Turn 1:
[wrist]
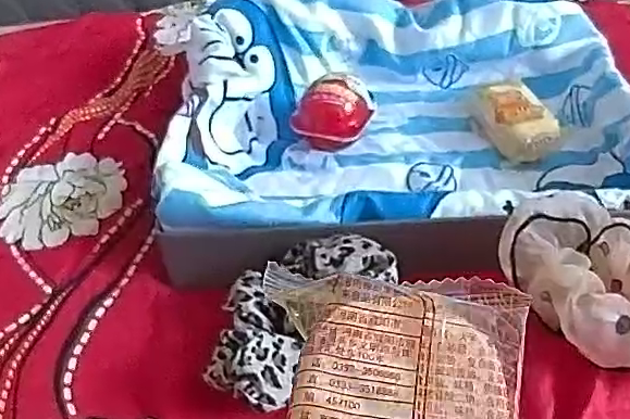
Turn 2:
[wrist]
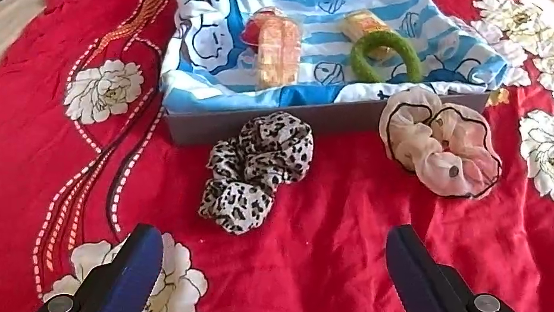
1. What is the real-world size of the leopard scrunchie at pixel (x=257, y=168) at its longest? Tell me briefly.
Around 3.8 inches long.
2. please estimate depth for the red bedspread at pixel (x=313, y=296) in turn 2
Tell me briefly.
9.0 inches from the camera.
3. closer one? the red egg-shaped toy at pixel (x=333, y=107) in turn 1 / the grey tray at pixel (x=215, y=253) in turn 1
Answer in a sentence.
Pretty sure it's the grey tray.
